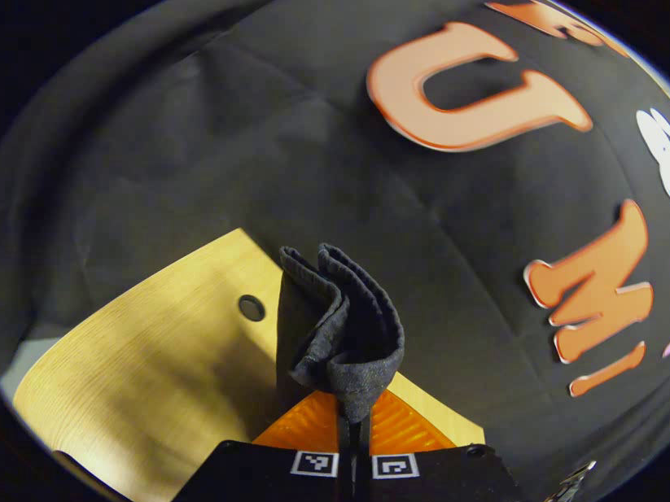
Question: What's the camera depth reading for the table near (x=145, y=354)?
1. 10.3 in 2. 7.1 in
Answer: 1

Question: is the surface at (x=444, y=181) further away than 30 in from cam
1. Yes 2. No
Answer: 2

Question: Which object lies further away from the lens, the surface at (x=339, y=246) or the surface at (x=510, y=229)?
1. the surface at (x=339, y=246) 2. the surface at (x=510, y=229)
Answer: 1

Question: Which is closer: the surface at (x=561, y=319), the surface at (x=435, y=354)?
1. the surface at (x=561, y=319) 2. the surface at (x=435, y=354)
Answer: 1

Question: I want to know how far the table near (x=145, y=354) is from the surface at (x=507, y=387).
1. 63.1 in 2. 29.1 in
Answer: 2

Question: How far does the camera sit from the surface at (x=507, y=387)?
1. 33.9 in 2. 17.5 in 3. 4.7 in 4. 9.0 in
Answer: 2

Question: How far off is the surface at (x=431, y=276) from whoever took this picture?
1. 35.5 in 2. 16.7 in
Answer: 2

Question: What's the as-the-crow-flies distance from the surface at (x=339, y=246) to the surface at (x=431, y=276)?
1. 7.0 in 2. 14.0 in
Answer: 1

